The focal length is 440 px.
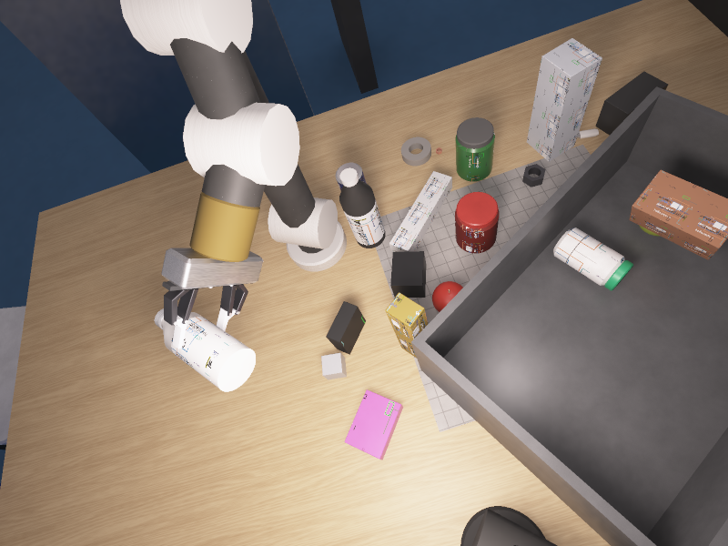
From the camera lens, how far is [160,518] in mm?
756

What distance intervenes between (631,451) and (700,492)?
3.82 inches

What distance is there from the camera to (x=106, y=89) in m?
1.566

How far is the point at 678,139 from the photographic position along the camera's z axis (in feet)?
2.483

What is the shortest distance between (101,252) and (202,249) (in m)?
0.681

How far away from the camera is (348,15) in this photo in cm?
188.4

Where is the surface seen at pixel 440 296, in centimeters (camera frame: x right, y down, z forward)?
(13.6, 4.1, 77.1)

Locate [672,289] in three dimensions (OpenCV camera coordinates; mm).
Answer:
(527, 29, 746)

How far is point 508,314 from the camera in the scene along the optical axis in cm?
78.5

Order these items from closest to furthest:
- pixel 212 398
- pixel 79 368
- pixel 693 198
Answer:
1. pixel 693 198
2. pixel 212 398
3. pixel 79 368

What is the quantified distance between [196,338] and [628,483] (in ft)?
2.130

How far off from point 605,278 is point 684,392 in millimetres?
207

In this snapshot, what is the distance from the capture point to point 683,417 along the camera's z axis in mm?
662

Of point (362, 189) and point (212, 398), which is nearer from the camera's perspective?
point (362, 189)

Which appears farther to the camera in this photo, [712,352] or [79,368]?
[79,368]

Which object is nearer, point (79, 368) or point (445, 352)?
point (445, 352)

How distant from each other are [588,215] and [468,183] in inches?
9.49

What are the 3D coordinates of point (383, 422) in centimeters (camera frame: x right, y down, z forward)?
(3.2, 24.8, 72.3)

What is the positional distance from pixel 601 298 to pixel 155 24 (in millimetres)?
770

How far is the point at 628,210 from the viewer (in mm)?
825

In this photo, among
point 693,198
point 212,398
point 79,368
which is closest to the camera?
point 693,198

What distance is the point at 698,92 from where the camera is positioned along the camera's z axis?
0.912 metres

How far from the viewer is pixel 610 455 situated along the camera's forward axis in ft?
2.165
